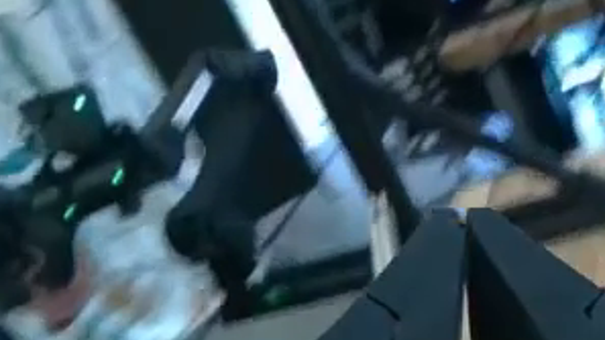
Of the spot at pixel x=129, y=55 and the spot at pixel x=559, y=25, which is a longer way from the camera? the spot at pixel x=129, y=55
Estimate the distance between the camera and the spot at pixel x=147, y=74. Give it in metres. 3.5 metres
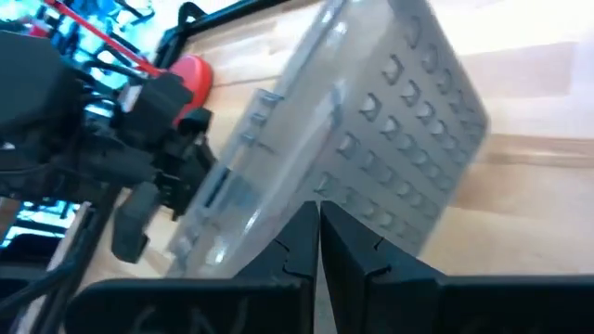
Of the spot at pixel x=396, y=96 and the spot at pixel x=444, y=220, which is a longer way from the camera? the spot at pixel x=444, y=220
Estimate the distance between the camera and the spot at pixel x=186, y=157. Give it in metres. 0.3 metres
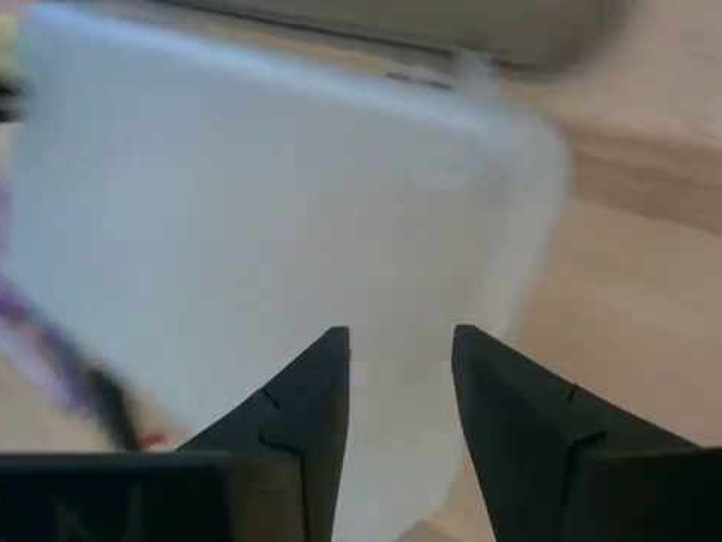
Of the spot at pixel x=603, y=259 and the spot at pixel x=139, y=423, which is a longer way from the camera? the spot at pixel x=139, y=423
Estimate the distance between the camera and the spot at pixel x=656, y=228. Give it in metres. 0.1 metres
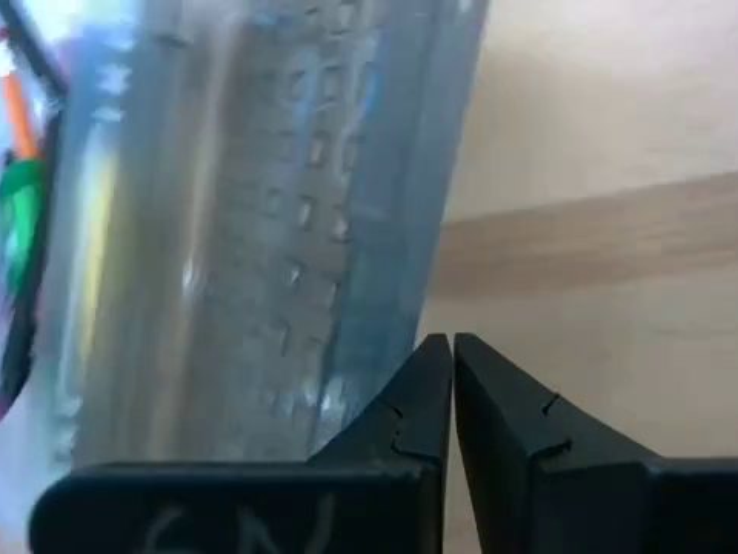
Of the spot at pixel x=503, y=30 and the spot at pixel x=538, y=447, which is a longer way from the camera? the spot at pixel x=503, y=30
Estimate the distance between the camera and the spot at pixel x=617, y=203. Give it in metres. 0.1 metres
